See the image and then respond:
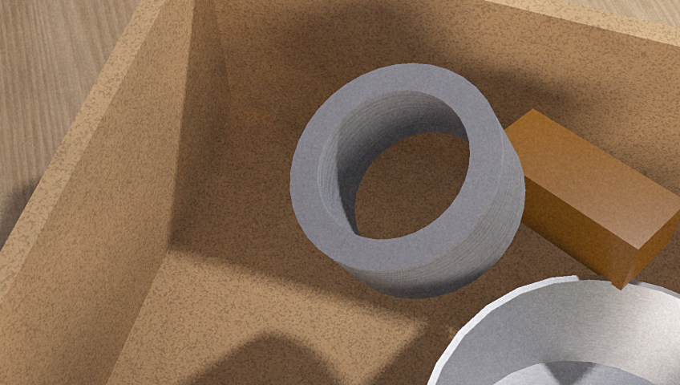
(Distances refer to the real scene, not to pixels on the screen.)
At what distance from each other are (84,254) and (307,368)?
0.160 metres

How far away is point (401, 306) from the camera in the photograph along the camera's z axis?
0.553 metres

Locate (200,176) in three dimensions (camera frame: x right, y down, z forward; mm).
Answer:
(-96, -11, 597)

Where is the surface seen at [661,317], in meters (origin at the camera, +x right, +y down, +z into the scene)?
(0.162, 0.063, 0.438)

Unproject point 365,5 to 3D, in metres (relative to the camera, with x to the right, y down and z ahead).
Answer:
(0.014, -0.106, 0.492)

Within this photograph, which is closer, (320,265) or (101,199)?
(101,199)

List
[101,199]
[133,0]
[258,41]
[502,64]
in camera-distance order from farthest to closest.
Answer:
[133,0], [258,41], [502,64], [101,199]

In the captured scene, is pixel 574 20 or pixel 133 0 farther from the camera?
pixel 133 0

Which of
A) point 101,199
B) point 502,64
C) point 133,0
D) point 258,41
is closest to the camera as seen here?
point 101,199

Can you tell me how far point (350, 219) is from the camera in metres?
0.452

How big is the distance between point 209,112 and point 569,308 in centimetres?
27.4

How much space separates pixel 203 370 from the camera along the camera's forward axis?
532 millimetres

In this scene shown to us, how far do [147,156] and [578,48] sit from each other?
245mm

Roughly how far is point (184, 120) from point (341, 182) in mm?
137

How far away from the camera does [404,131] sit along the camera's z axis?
0.460 meters

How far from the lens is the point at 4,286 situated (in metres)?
0.378

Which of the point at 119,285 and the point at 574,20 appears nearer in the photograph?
the point at 574,20

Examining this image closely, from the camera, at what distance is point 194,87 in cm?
53.8

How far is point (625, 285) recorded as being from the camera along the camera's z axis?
16.76 inches

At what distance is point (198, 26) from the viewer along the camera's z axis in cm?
51.6

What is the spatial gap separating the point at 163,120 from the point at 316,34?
0.106 metres

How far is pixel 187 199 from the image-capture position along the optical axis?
0.583m

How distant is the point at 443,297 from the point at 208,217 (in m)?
0.164
